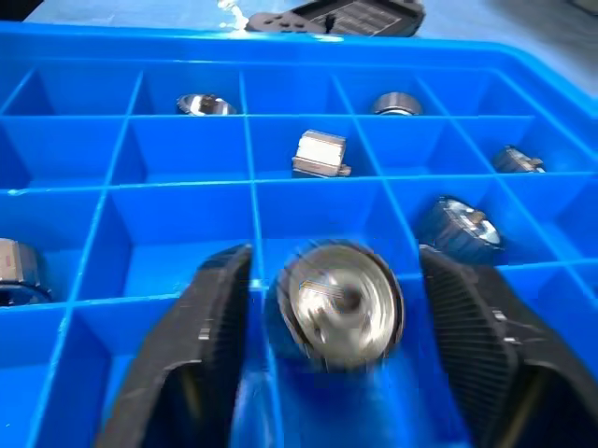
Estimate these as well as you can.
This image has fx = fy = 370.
How much further from the camera does pixel (388,424) appear to be than pixel (164,358), in mm? Just the number.
=> 61
Who's farther from the camera here, pixel (18,36) or pixel (399,31)?
=> pixel (399,31)
Does pixel (88,66) lie farther from the camera than pixel (568,27)? Write 1 for yes and 0 for no.
=> 0
the depth at pixel (205,129), in mm? Just the number.
=> 175
Tell me the distance between pixel (88,66) and pixel (388,424). Measure in mm. Just the number.
=> 214
Pixel (164,358) and pixel (399,31): distance, in mm? Just the number.
=> 369
